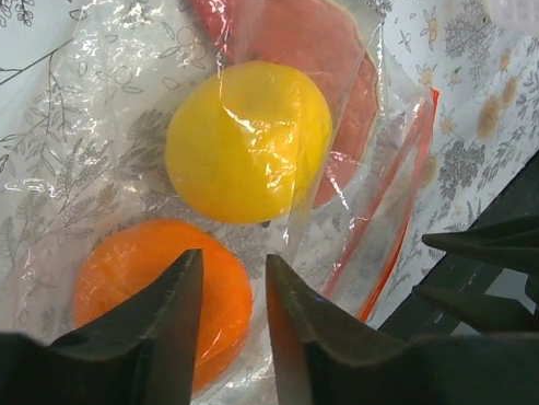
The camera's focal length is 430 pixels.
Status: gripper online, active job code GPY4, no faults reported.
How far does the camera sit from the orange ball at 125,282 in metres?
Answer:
0.16 m
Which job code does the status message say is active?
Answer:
GPY4
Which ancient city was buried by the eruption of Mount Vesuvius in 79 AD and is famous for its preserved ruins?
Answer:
Pompeii
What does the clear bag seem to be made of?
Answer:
Thin transparent plastic
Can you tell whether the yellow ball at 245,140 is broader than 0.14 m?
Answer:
no
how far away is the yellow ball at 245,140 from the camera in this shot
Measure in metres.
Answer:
0.17 m
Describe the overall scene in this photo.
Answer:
A clear bag with a reddish-orange strip along one edge lies on a white surface printed with grey plants and flowers. Rounded yellow and orange items and a pinkish-red piece can be seen in or under it. Dark gripper fingers reach in from the bottom, and more dark pointed parts show at the right.
